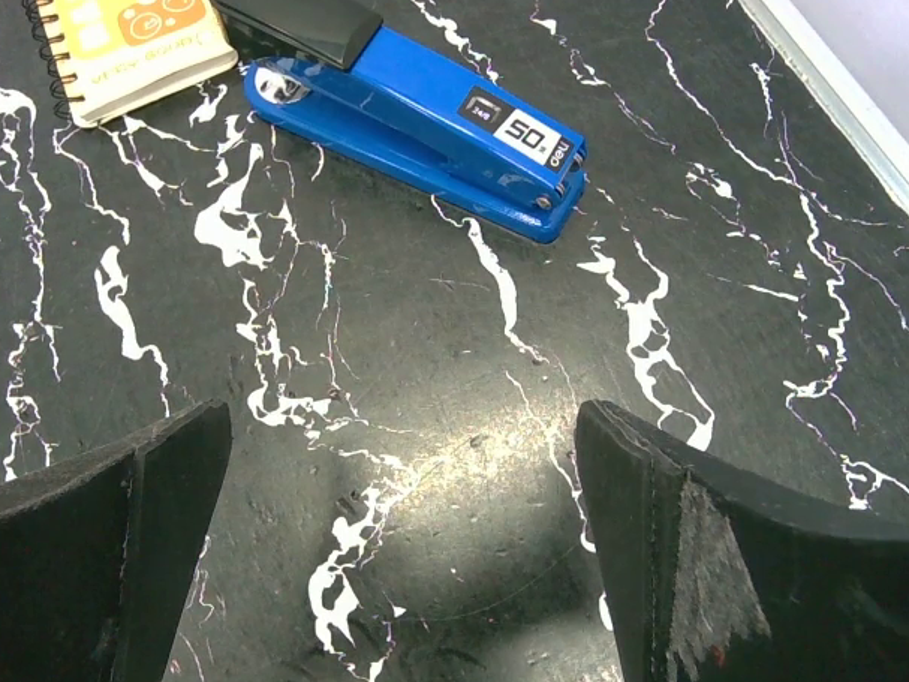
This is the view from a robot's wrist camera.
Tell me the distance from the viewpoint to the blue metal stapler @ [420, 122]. 8.0 in
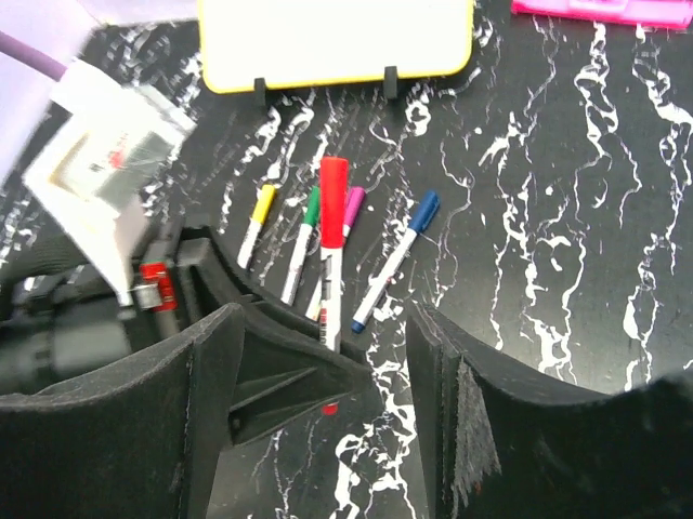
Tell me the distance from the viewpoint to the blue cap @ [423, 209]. 14.7 in
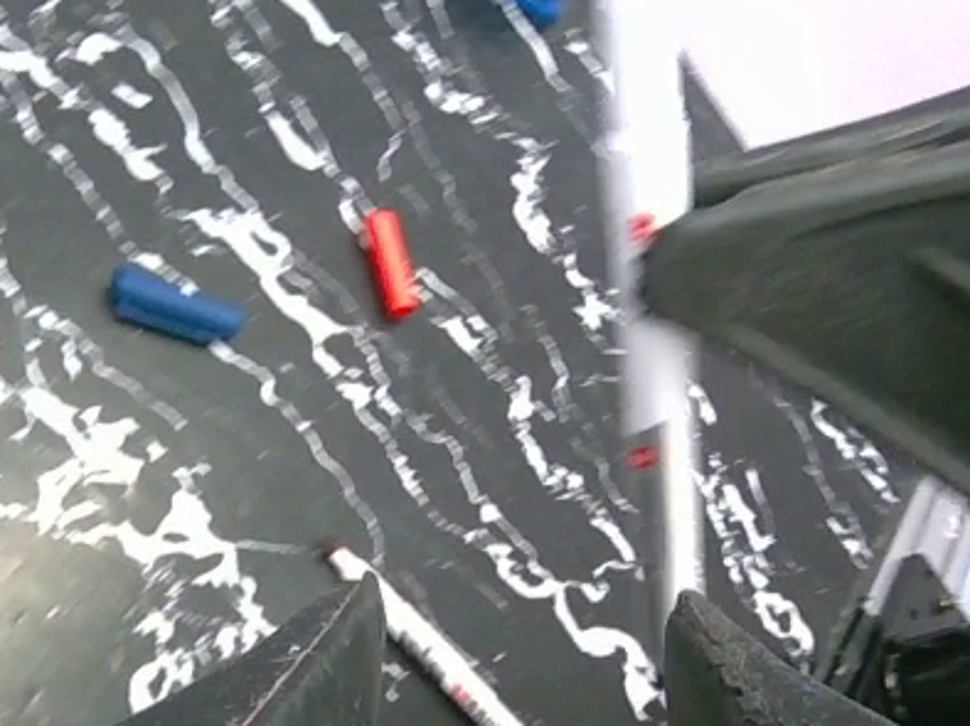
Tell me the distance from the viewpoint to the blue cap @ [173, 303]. 12.3 in
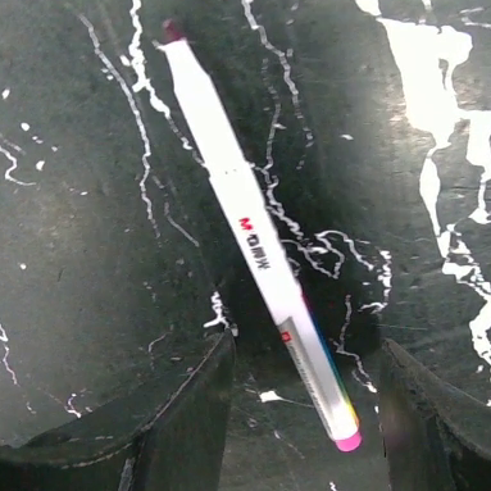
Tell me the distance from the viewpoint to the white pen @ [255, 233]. 4.9 in
